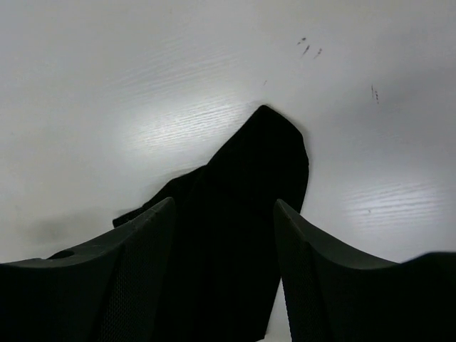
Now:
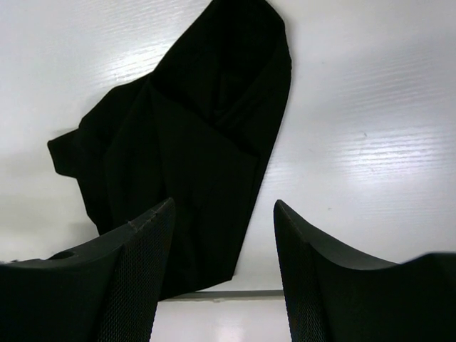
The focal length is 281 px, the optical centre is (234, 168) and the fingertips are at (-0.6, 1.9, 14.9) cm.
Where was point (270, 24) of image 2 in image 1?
[291, 134]
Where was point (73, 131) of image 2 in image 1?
[135, 210]
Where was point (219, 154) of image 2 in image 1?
[254, 230]
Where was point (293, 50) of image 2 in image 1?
[309, 151]
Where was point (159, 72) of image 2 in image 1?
[210, 167]
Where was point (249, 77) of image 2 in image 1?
[277, 171]
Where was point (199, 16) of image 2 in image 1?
[240, 130]
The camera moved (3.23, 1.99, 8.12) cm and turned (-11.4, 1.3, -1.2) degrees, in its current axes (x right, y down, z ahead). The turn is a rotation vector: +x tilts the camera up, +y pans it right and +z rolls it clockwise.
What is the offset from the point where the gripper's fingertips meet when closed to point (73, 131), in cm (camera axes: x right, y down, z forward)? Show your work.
In image 1: (135, 210)
Lens distortion: small
Without the rotation = (135, 210) rotated by (11.4, -1.3, 1.2) degrees = (128, 152)
Shift in x = 128 - 73 = 55 px
Pixels from centre = 128 - 234 = -106 px
Depth = (focal length * move right - pixels from centre * move ahead) / shift = (281 * 3.23 - (-106) * 8.12) / 55 = (907.63 - (-860.72)) / 55 = 1768.35 / 55 = 32.2 cm
Right of the camera ≈ -18.7 cm
Down from the camera ≈ -4.4 cm
Offset = (right, down, depth) - fingertips = (-18.7, -4.4, 32.2) - (-0.6, 1.9, 14.9) = (-18.1, -6.3, 17.3) cm
Is that point where the fingertips would close? no
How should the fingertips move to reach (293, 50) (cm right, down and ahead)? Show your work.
In image 1: (309, 151)
Lens distortion: small
Without the rotation = (309, 151) rotated by (11.4, -1.3, 1.2) degrees = (305, 95)
Shift in y = 95 - 50 = 45 px
Pixels from centre = 95 - 168 = -73 px
Depth = (focal length * move down - pixels from centre * move ahead) / shift = (281 * 1.99 - (-73) * 8.12) / 45 = (559.19 - (-592.76)) / 45 = 1151.95 / 45 = 25.6 cm
Right of the camera ≈ 5.5 cm
Down from the camera ≈ -10.9 cm
Offset = (right, down, depth) - fingertips = (5.5, -10.9, 25.6) - (-0.6, 1.9, 14.9) = (6.1, -12.8, 10.7) cm
Is that point where the fingertips would close? no
